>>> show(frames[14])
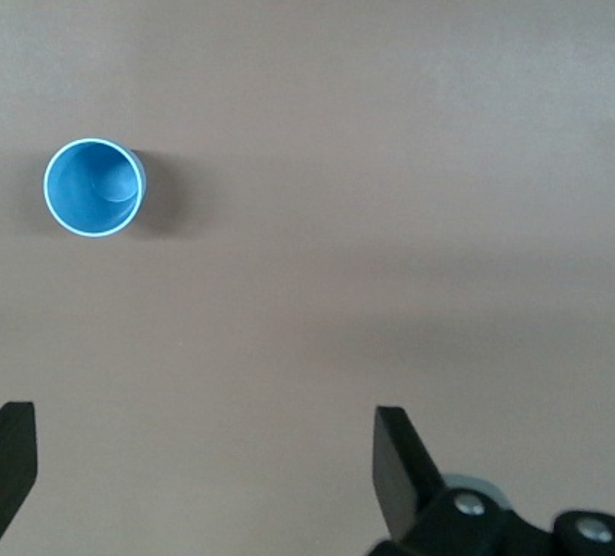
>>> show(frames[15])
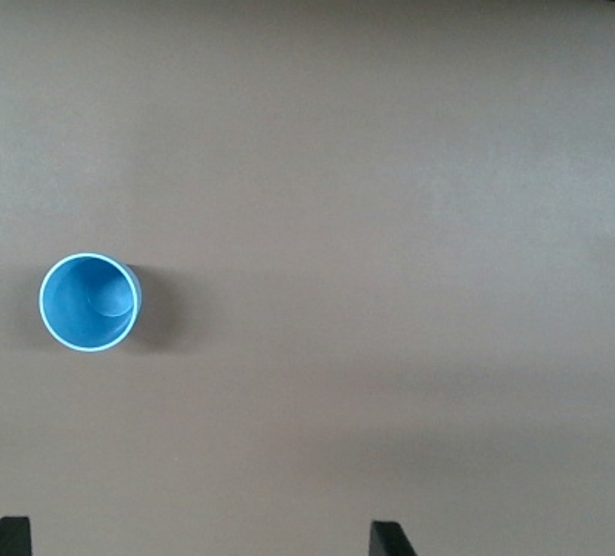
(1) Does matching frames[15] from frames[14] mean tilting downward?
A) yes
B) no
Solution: B)
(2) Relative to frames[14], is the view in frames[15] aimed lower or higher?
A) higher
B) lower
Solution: A)
